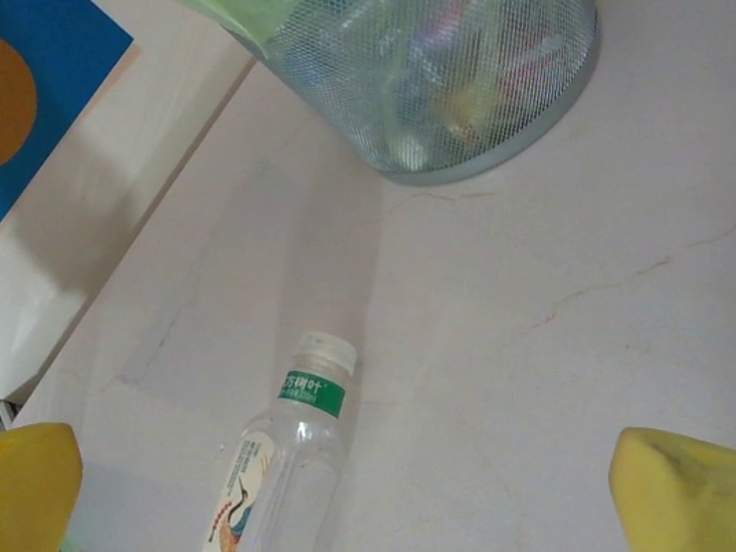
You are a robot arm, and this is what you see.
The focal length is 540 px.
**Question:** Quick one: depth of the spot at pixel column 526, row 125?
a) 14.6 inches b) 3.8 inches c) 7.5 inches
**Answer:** a)

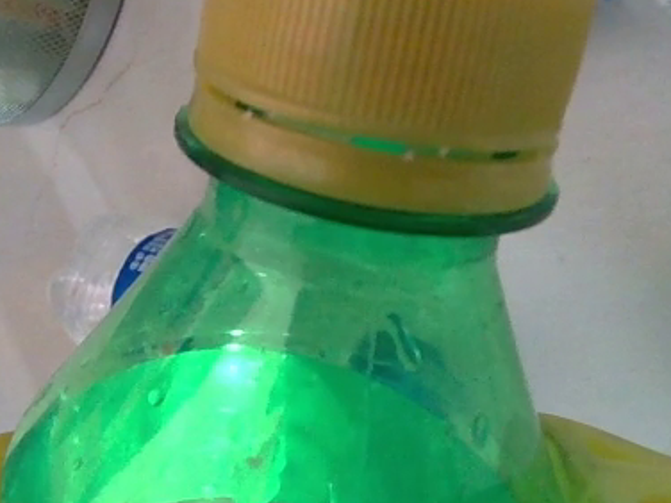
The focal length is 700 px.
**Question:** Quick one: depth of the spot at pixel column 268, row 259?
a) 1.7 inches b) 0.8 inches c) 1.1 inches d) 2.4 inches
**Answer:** d)

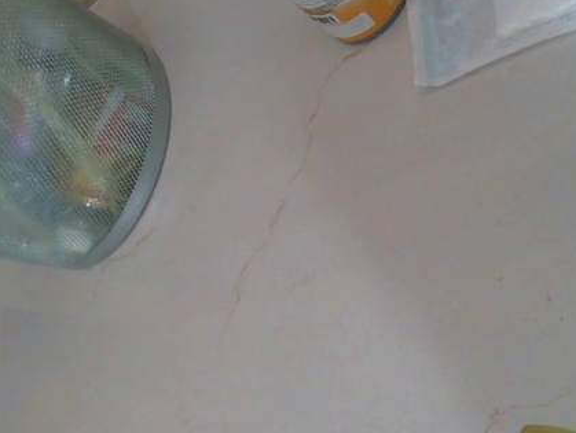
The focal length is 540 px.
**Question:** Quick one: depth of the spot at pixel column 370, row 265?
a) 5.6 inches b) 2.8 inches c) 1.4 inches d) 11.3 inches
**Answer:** d)

